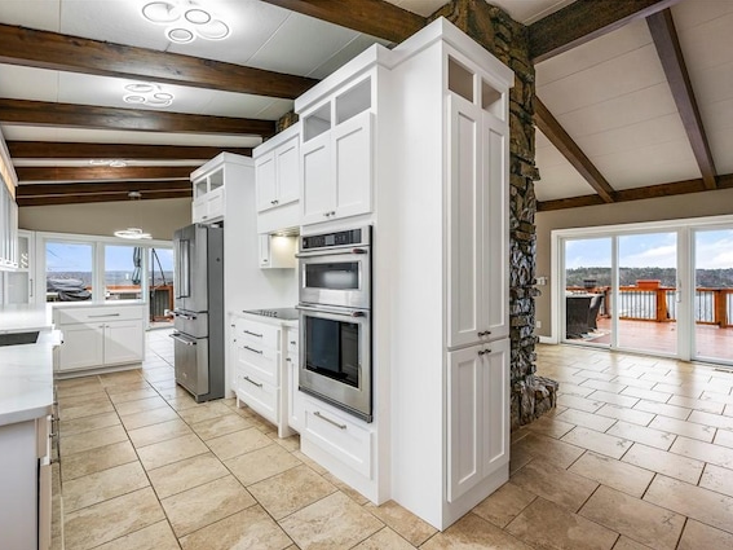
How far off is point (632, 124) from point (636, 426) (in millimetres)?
3343

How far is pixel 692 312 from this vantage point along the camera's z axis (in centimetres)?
546

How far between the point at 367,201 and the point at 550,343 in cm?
593

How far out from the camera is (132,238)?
27.1ft

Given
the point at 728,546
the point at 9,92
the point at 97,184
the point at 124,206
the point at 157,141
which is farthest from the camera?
the point at 124,206

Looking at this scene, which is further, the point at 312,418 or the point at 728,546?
the point at 312,418

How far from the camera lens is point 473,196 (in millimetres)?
2110

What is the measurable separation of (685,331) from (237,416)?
240 inches

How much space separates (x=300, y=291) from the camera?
2799 mm

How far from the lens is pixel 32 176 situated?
5237 mm

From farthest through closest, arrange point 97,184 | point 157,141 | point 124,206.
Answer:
point 124,206 → point 97,184 → point 157,141

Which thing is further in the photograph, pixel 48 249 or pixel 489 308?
pixel 48 249

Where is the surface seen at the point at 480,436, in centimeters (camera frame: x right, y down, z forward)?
(63, 89, 215)

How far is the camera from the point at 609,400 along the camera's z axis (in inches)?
153

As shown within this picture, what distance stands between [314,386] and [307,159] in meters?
1.53

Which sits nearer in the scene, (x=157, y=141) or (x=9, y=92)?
(x=9, y=92)

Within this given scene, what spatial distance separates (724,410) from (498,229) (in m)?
3.21

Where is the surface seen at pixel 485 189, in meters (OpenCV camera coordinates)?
(0.67, -0.48, 2.19)

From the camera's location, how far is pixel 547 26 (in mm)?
2960

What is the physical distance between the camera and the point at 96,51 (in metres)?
2.55

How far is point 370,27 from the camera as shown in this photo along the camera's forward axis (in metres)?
2.33

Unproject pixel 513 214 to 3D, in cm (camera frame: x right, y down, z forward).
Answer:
(113, -46, 298)

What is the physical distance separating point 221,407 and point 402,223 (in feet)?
9.10
